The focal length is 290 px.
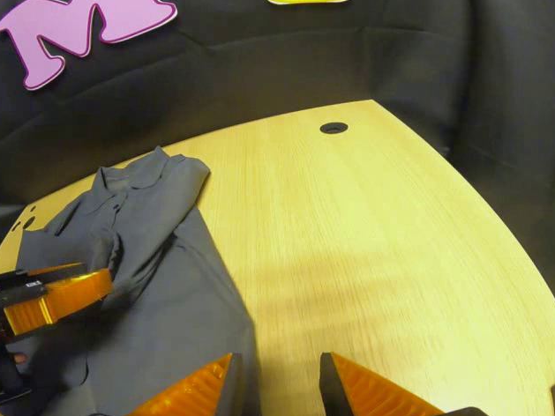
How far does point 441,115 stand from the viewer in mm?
550

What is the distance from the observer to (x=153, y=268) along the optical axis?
32.8cm

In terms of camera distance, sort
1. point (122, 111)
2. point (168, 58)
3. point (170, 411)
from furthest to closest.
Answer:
point (122, 111)
point (168, 58)
point (170, 411)

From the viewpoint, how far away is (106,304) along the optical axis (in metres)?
0.291

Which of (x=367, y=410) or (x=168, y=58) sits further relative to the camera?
(x=168, y=58)

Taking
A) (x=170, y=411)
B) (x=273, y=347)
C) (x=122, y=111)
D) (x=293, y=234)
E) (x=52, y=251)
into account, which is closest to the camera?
(x=170, y=411)

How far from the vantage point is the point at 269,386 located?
0.639 feet

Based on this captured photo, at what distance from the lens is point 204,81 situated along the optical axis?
51.2cm

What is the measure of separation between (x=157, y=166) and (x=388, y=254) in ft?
1.593

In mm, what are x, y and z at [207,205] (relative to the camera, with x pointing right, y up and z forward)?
(-106, 5, 423)

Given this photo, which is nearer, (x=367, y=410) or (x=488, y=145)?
(x=367, y=410)

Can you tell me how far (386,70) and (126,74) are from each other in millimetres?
544

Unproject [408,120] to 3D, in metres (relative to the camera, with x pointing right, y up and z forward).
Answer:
(0.313, 0.248, 0.607)

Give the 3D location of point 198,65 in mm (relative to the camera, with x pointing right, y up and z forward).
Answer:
(-150, 321, 476)

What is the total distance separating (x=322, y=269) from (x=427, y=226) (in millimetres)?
137

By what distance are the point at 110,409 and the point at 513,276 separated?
45.3cm

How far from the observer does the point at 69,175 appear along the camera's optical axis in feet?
2.051

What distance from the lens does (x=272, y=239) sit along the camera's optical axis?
0.336 metres

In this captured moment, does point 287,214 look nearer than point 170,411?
No

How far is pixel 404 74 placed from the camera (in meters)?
0.528

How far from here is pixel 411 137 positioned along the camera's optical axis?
0.455 metres

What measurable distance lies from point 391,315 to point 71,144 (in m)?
0.743

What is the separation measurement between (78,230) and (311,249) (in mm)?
464
